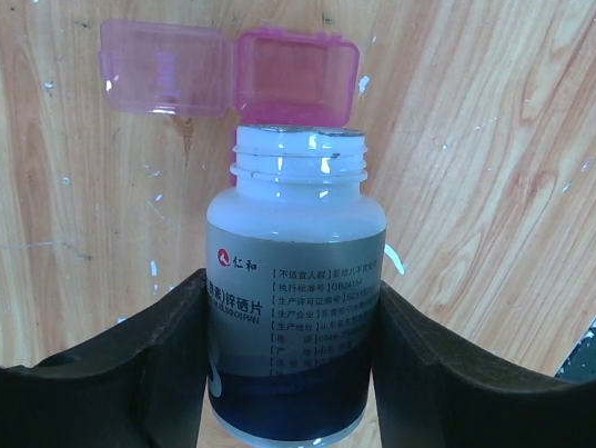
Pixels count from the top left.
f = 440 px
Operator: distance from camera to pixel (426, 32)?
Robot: approx. 15.0cm
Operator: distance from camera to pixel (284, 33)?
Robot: approx. 15.1cm
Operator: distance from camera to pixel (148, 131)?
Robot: approx. 17.2cm
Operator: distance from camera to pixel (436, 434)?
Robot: approx. 7.4cm
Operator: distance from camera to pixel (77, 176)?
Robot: approx. 18.3cm
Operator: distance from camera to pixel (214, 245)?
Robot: approx. 11.1cm
